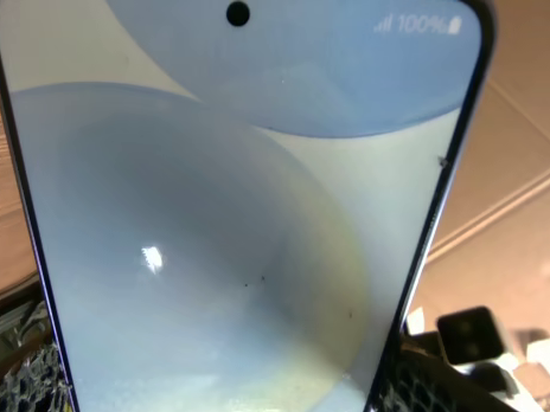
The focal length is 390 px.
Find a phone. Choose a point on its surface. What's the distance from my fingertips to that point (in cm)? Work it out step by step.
Where the fingertips would meet: at (226, 349), depth ≈ 9.5 cm
Phone: at (237, 129), depth ≈ 6.5 cm
Ahead = object depth - fingertip depth = 6.5 - 9.5 = -3.0 cm
Right of the fingertips ≈ 0.2 cm
Down from the fingertips ≈ -4.8 cm
Distance = √(ahead² + right² + down²) = √((-3.0)² + 0.2² + (-4.8)²) = 5.7 cm
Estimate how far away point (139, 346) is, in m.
0.086
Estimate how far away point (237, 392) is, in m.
0.093
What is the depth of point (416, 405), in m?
0.076
